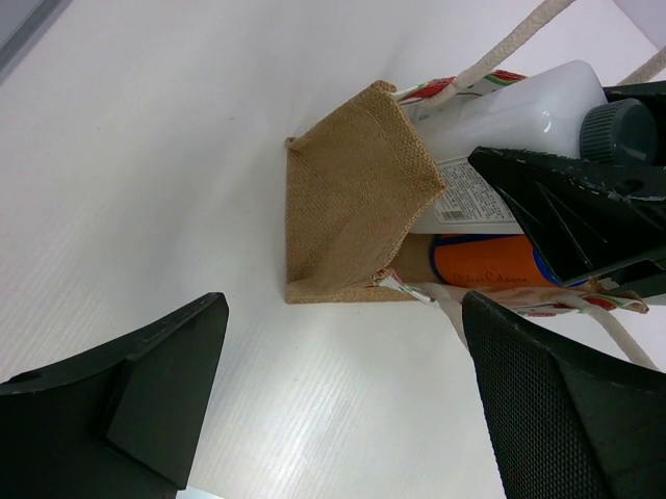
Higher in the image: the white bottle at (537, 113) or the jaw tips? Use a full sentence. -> In the image, the white bottle at (537, 113) appears higher than the jaw tips.
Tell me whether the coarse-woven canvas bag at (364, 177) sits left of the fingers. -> Nope.
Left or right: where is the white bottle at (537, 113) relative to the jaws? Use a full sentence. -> Relative to the gripper, the white bottle at (537, 113) is on the right.
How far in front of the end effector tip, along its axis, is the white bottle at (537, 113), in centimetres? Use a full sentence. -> Along the gripper's pointing direction, the white bottle at (537, 113) lies ahead of the fingertips by 7.7 cm.
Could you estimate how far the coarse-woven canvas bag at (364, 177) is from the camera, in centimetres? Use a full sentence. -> The coarse-woven canvas bag at (364, 177) appears at a camera distance of 27.4 cm.
